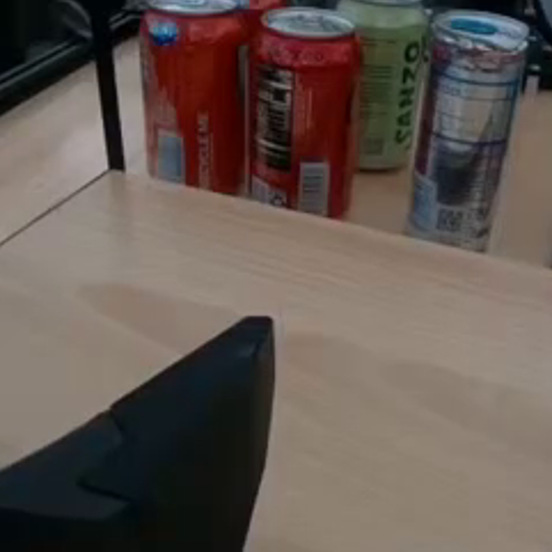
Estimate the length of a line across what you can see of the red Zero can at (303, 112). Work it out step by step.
Real span ≈ 6.1 cm
Edges: (250, 112), (356, 112)
Span in the image = 356 − 250 = 106 px
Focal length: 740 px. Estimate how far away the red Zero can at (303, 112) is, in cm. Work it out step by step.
Distance = focal length × real span ÷ span in the image = 740 × 6.1 ÷ 106 = 42.6 cm
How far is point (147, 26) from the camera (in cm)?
43.4
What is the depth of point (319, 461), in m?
0.253
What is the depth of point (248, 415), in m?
0.088
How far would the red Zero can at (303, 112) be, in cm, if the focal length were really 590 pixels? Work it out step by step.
Distance = focal length × real span ÷ span in the image = 590 × 6.1 ÷ 106 = 34.0 cm
